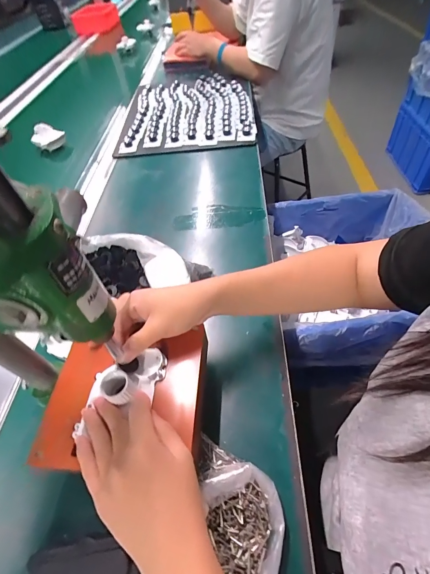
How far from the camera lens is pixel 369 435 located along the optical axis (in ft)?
0.899

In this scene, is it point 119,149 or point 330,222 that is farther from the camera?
point 330,222

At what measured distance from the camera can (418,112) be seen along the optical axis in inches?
55.37

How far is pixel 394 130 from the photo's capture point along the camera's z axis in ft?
5.081

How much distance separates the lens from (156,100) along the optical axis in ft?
2.829

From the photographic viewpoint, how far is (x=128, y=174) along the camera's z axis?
0.655 meters

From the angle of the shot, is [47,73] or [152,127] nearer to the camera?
[152,127]

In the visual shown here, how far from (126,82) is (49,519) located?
1854 mm

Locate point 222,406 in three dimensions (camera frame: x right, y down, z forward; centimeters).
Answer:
(1.0, 14.4, 36.0)

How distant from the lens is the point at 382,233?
77.9 centimetres

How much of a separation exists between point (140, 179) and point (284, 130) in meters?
0.704

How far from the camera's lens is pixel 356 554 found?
24.5 centimetres

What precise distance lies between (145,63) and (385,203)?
1.310 meters

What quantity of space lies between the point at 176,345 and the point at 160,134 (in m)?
0.632

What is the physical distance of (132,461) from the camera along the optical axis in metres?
0.217

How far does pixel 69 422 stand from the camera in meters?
0.295

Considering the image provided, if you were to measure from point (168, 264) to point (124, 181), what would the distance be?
12.50 inches

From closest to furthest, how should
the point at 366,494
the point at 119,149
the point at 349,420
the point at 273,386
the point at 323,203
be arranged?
the point at 366,494, the point at 349,420, the point at 273,386, the point at 119,149, the point at 323,203

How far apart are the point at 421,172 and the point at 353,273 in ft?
4.774

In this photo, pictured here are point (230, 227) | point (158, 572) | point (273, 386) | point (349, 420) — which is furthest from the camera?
point (230, 227)

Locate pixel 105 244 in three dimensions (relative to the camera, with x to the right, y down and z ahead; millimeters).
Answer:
(-178, -68, 483)

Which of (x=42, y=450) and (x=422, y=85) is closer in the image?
(x=42, y=450)

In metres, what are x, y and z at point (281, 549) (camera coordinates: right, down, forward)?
(0.058, 0.227, 0.258)
